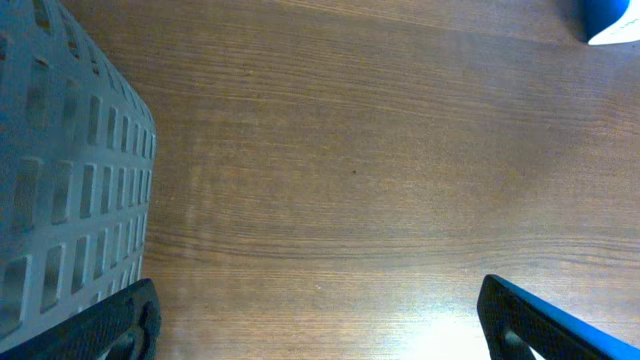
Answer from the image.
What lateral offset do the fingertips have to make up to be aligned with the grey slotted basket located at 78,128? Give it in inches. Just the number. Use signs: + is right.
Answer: -4.4
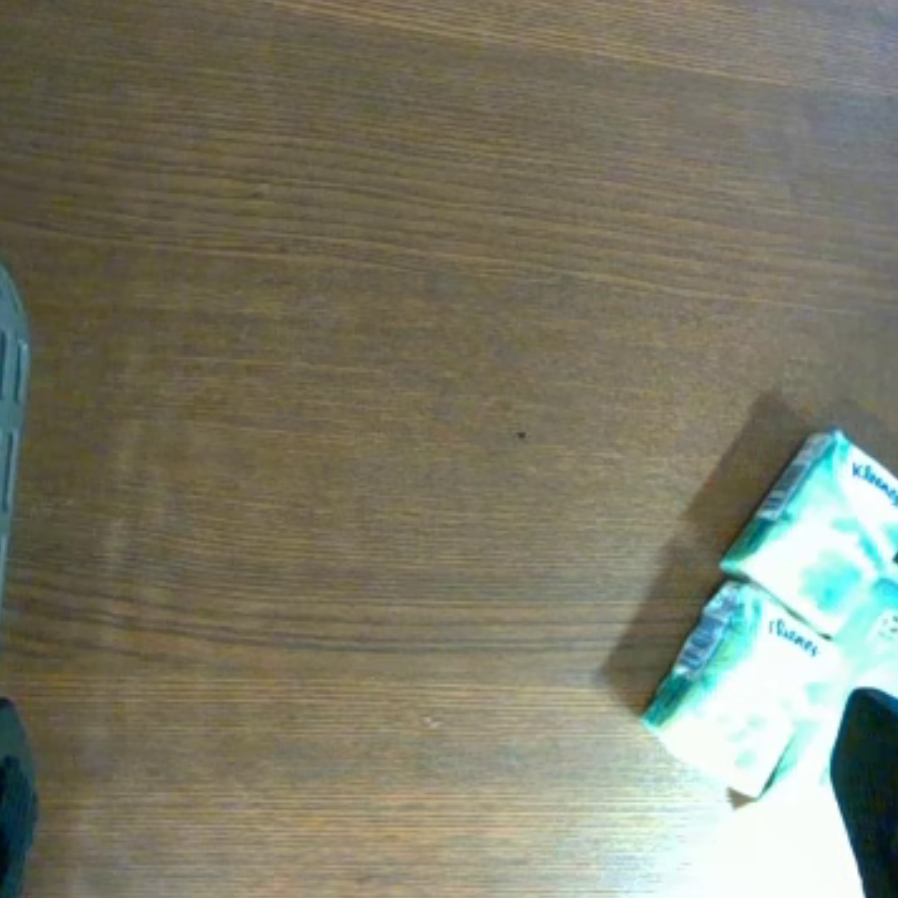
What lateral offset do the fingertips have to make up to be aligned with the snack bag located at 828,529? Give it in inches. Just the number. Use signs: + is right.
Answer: 6.5
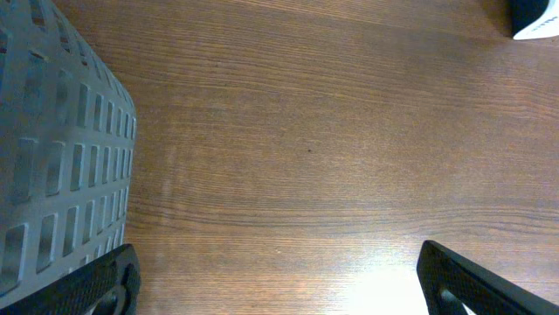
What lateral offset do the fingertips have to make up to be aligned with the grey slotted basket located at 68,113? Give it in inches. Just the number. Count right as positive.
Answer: -4.4
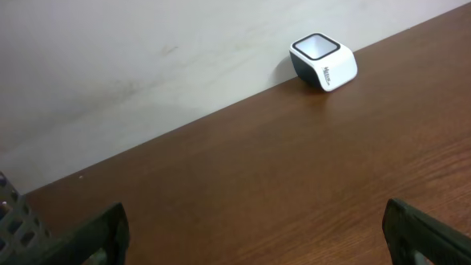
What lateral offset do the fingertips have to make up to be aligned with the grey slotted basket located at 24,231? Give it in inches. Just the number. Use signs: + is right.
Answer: -11.1
